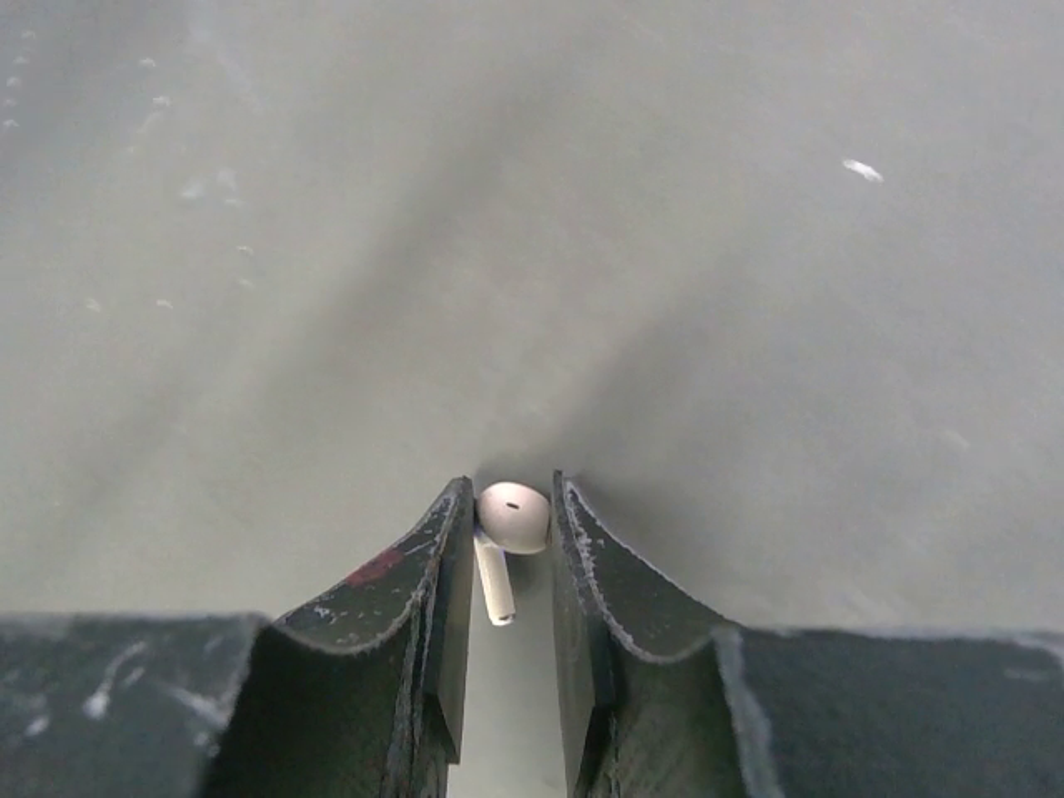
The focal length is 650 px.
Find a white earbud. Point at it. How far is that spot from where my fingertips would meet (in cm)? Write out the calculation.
Where the fingertips would meet: pixel (515, 493), depth ≈ 14.9 cm
White earbud: pixel (511, 511), depth ≈ 14.4 cm
Ahead = object depth - fingertip depth = 14.4 - 14.9 = -0.5 cm
Right of the fingertips ≈ -0.1 cm
Down from the fingertips ≈ 0.3 cm
Total distance = √(ahead² + right² + down²) = √((-0.5)² + (-0.1)² + 0.3²) = 0.6 cm
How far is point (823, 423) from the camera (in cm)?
13.9
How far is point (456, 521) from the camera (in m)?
0.115
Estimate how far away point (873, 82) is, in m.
0.138
